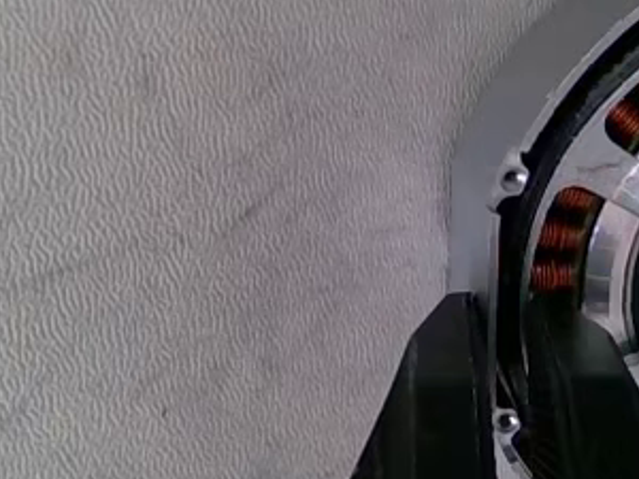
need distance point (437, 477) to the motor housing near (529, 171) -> About 3.8 cm
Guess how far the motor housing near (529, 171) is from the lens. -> About 9.3 cm
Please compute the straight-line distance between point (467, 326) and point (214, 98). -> About 4.4 cm
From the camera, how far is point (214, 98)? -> About 10.8 cm
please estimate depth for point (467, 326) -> About 8.8 cm
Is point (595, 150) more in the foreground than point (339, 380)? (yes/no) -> Yes
